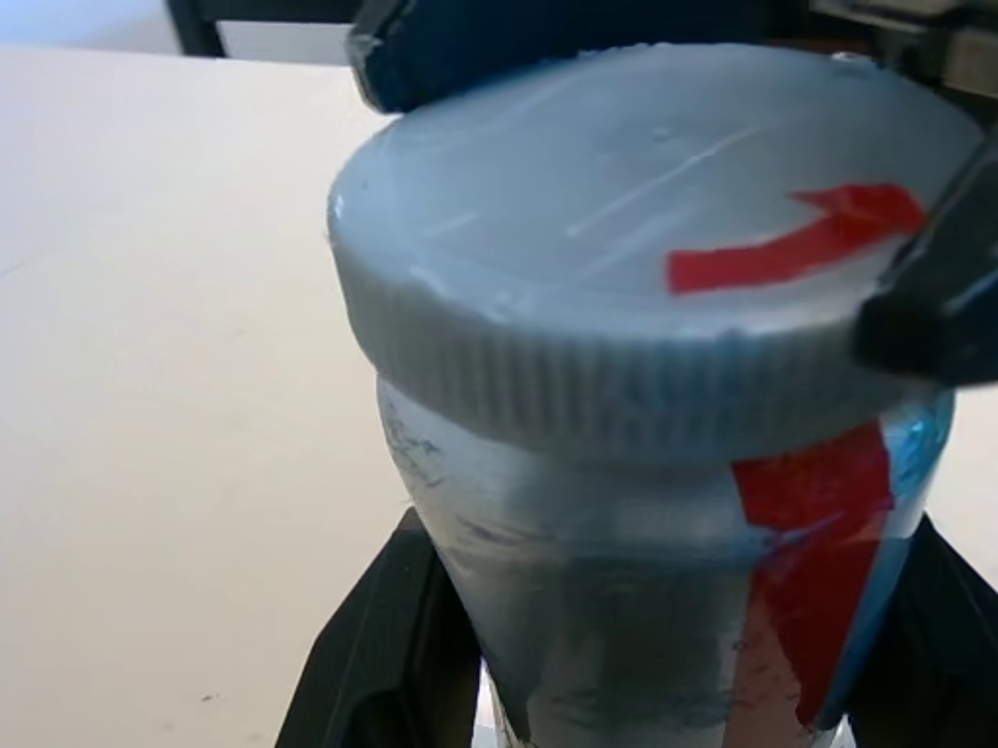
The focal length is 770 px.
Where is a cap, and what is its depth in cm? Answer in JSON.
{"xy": [611, 254], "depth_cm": 5.7}
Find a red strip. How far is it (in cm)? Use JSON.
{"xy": [866, 215], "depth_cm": 5.9}
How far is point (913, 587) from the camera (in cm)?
8.8
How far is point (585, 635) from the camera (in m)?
0.073
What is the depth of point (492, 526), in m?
0.066
